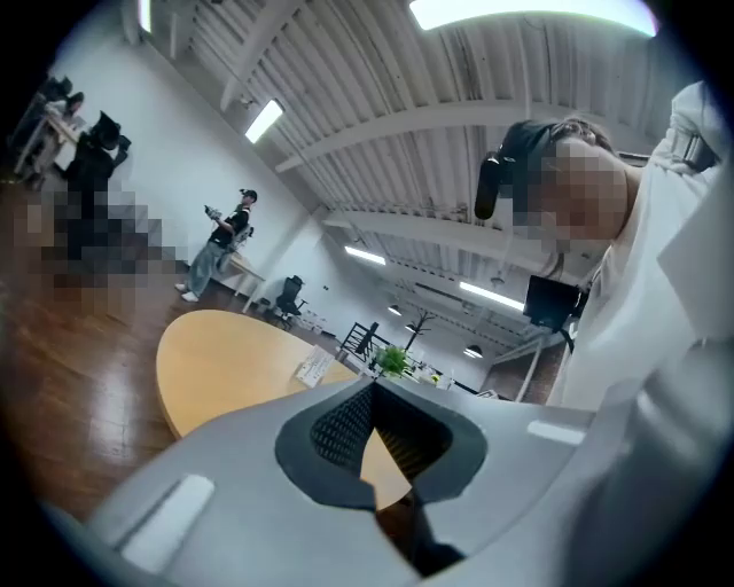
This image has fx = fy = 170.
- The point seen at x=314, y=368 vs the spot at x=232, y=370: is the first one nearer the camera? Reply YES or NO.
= NO.
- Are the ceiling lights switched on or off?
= Switched on
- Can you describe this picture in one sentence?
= A tilted fisheye view from a gripper shows a wooden-topped table with a green plant beyond it, a person in white wearing a head-mounted device close by, and other people in a large room with a white ceiling.
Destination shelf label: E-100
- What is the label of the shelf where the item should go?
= E-100
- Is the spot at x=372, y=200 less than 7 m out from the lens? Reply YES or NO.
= YES.
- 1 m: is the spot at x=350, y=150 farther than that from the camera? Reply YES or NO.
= YES.
